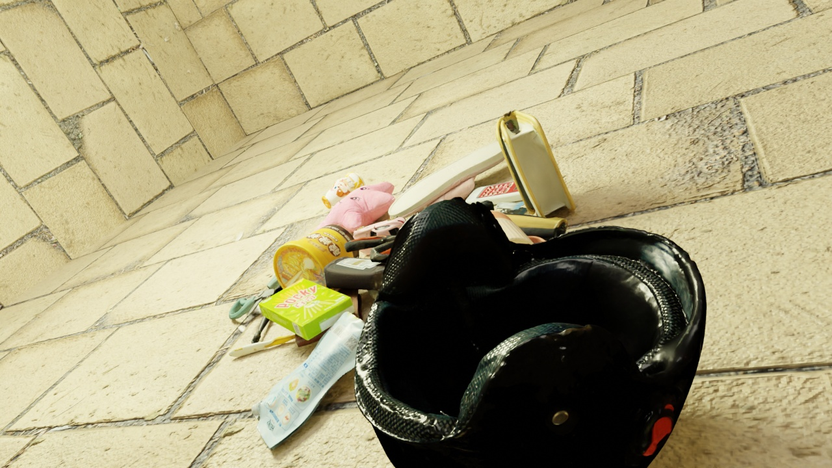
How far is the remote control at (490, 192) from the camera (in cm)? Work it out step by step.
Edge pixels: (466, 200), (520, 194)
Actual size across the line of sight ≈ 9.8 cm
Size in the image = √((520 - 466)² + (200 - 194)²) = 54 px
Focal length ≈ 600 px
Distance from the camera = focal length × actual size / size in the image = 600 × 9.8 / 54 = 108.9 cm
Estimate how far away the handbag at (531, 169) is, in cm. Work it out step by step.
Edge pixels: (510, 111), (552, 212)
Actual size across the line of sight ≈ 17.2 cm
Size in the image = √((552 - 510)² + (212 - 111)²) = 109 px
Distance from the camera = focal length × actual size / size in the image = 600 × 17.2 / 109 = 94.7 cm
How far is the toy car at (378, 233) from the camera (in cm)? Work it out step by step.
Edge pixels: (353, 237), (406, 220)
Actual size across the line of sight ≈ 10.3 cm
Size in the image = √((406 - 353)² + (237 - 220)²) = 56 px
Distance from the camera = focal length × actual size / size in the image = 600 × 10.3 / 56 = 110.4 cm
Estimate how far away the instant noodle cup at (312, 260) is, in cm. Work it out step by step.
Edge pixels: (273, 271), (352, 237)
Actual size across the line of sight ≈ 15.1 cm
Size in the image = √((352 - 273)² + (271 - 237)²) = 86 px
Distance from the camera = focal length × actual size / size in the image = 600 × 15.1 / 86 = 105.3 cm
